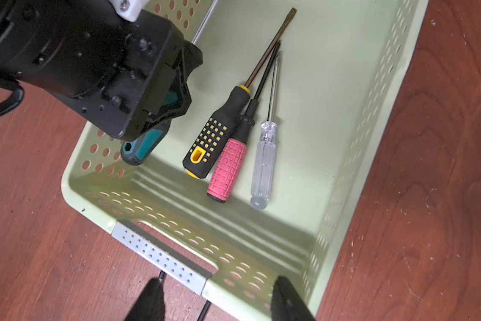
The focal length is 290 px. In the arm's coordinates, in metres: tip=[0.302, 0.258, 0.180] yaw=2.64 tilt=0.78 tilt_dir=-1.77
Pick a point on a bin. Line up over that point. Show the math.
Bin: at (399, 58)
Going straight down, the gripper lands at: (278, 249)
Error right in the picture ~ 0.091 m
Error up in the picture ~ 0.116 m
Picture right, in the arm's axes = (cos(yaw), sin(yaw)) = (cos(2.64), sin(2.64)) = (-0.877, 0.481)
Picture up, in the arm's axes = (-sin(yaw), cos(yaw)) = (-0.481, -0.877)
Move = error right * picture right + error up * picture up = 0.091 * (-0.877, 0.481) + 0.116 * (-0.481, -0.877) = (-0.136, -0.058) m
Goal = tip + move = (0.302, 0.258) + (-0.136, -0.058) = (0.166, 0.200) m
Distance to move = sqrt((-0.136)**2 + (-0.058)**2) = 0.148 m
Lined up already (within 0.02 m)? 0.148 >= 0.02, so no
